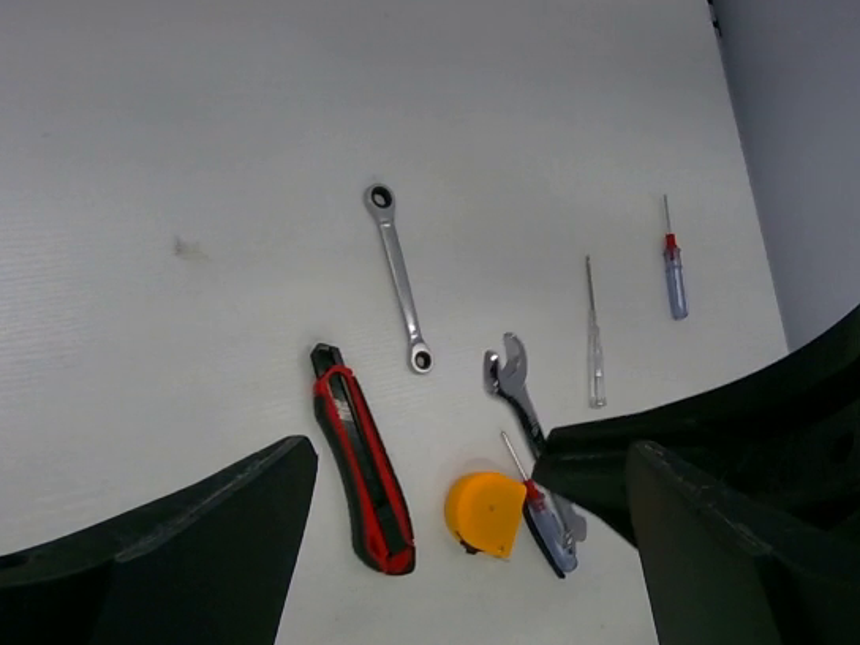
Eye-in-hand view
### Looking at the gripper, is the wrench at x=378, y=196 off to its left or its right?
Left for the wrench at x=378, y=196.

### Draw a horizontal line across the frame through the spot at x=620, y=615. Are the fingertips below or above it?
The fingertips appear above the spot at x=620, y=615 in the frame.

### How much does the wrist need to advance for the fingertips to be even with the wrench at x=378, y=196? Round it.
Estimated 30 cm.

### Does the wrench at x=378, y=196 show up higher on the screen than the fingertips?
Yes.

